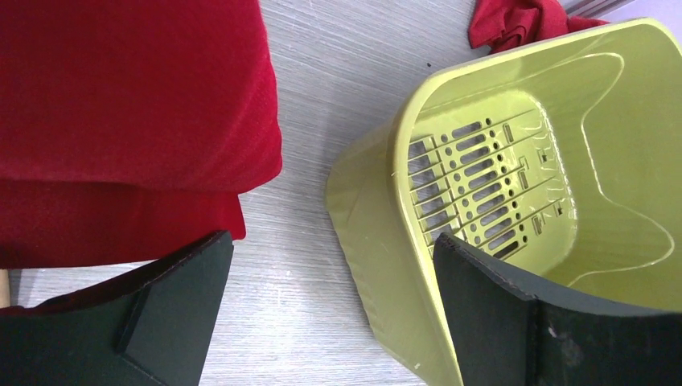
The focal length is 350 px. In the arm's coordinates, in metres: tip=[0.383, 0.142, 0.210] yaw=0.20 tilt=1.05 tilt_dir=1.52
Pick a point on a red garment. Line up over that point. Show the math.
Red garment: pixel (512, 23)
Where the gripper would land: (250, 241)
Offset right in the picture ≈ 0.315 m
Offset up in the picture ≈ 0.278 m
Picture right, in the arm's axes = (cos(yaw), sin(yaw)) = (cos(0.20), sin(0.20)) = (0.980, 0.199)
Picture up, in the arm's axes = (-sin(yaw), cos(yaw)) = (-0.199, 0.980)
Move = offset right · picture right + offset up · picture up = 0.315 · (0.980, 0.199) + 0.278 · (-0.199, 0.980) = (0.253, 0.335) m
Target = tip + move = (0.383, 0.142) + (0.253, 0.335) = (0.636, 0.477) m
Distance to move = √(0.253² + 0.335²) = 0.420 m
Lined up already (within 0.02 m)? 0.420 ≥ 0.02, so no
